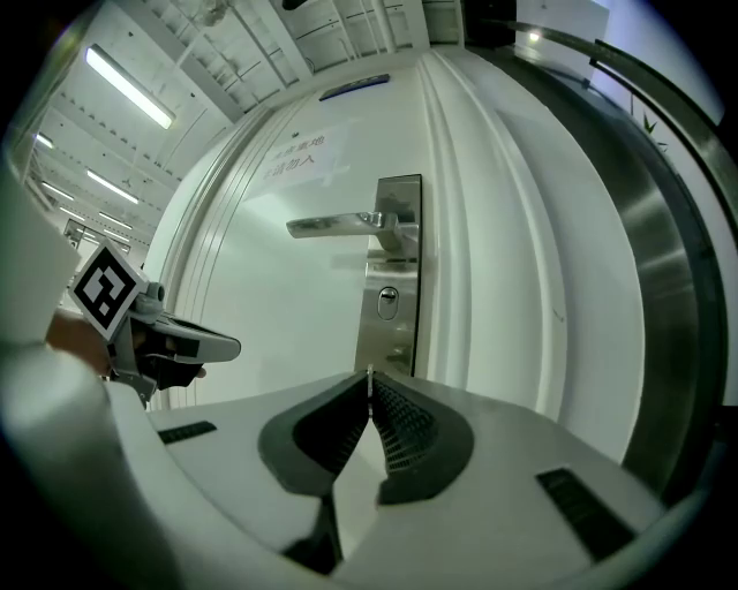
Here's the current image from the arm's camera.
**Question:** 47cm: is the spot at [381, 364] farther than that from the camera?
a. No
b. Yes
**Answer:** a

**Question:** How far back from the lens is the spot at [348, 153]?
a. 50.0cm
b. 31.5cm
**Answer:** b

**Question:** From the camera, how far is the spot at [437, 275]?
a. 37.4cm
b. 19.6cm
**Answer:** b

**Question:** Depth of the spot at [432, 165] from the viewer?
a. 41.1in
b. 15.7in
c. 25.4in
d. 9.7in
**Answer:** d

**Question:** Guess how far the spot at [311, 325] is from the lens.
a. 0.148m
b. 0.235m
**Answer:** b

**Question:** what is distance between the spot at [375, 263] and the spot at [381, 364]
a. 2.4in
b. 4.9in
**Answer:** b

